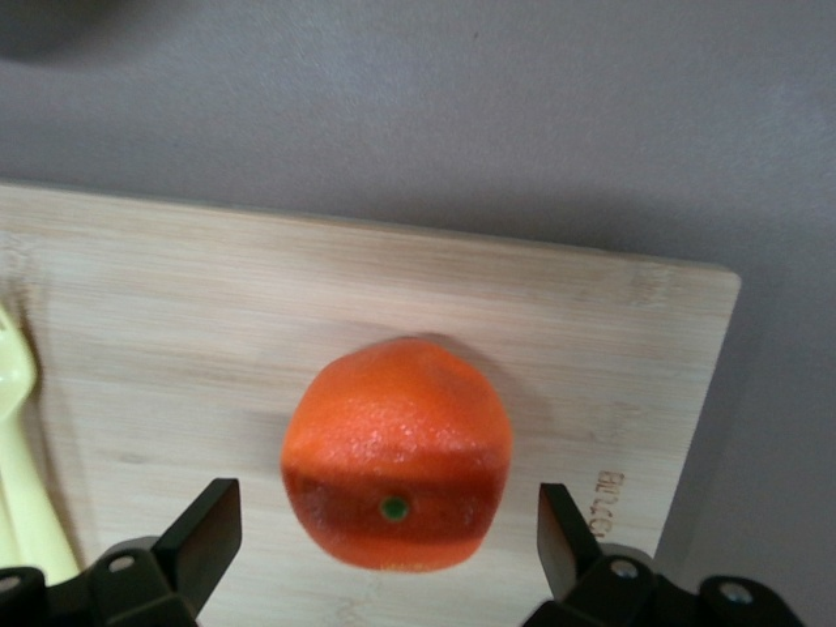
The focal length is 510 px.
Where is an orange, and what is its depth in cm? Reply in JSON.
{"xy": [396, 455], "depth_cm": 14.1}
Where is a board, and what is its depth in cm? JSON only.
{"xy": [196, 340], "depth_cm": 19.2}
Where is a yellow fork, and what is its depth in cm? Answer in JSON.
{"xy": [17, 430], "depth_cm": 20.3}
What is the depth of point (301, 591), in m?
0.23
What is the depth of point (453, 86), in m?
0.17
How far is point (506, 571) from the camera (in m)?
0.22
